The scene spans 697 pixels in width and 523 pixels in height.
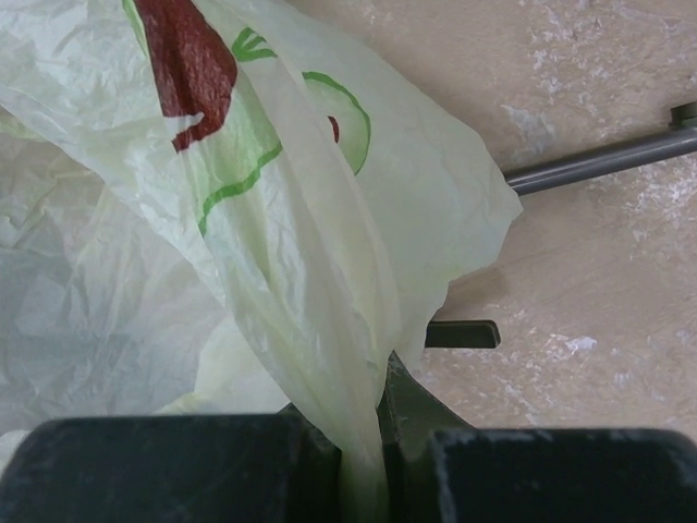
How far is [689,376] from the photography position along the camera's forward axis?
0.817ft

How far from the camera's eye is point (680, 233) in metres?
0.23

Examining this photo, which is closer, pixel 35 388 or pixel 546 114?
pixel 546 114

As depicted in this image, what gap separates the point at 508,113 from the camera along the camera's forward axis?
0.807ft

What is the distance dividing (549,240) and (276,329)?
0.691 feet

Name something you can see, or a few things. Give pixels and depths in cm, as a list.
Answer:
- grey metal bar (614,158): 21.2 cm
- pale green plastic bag (70,272): 31.2 cm

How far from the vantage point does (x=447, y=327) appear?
0.26m

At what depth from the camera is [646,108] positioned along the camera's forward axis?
22.2 centimetres

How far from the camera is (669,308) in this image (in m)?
0.24

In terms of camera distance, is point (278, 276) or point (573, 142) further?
point (573, 142)

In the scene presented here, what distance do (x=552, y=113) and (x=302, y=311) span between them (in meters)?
0.21

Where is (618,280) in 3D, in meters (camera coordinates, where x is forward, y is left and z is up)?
(0.249, -0.148, -0.010)

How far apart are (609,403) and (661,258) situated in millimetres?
93

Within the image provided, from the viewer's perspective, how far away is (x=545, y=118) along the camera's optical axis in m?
0.24

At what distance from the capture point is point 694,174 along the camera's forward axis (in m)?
0.22

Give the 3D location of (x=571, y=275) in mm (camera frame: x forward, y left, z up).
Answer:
(258, -125, -8)

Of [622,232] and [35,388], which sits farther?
[35,388]

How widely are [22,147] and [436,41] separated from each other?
0.837 feet
